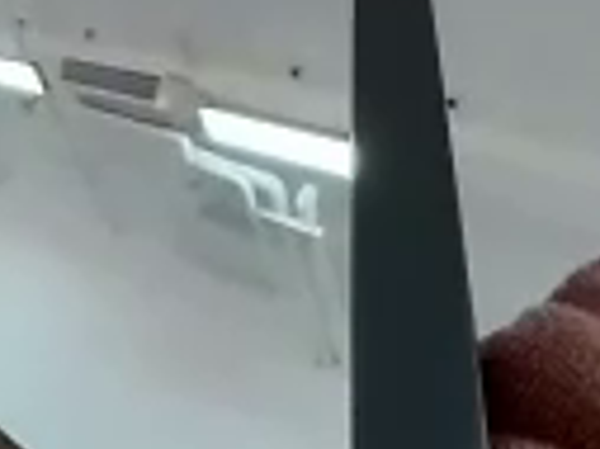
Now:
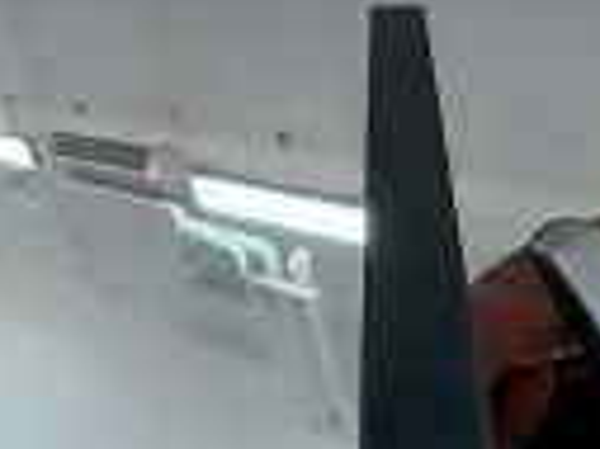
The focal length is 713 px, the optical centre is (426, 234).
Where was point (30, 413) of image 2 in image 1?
[39, 344]
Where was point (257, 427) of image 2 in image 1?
[263, 364]
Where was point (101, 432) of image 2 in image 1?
[103, 359]
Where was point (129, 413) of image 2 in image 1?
[132, 341]
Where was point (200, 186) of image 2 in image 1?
[210, 118]
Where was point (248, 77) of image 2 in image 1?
[261, 9]
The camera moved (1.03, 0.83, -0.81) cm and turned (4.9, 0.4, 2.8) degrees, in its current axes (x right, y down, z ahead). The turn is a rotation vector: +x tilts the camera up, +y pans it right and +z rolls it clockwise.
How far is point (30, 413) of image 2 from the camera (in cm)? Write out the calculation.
In image 1: (39, 344)
Lens distortion: too large to triangulate
Depth ≈ 432.1 cm
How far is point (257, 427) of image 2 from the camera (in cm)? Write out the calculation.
In image 1: (263, 364)
Lens distortion: too large to triangulate
Depth ≈ 412.3 cm
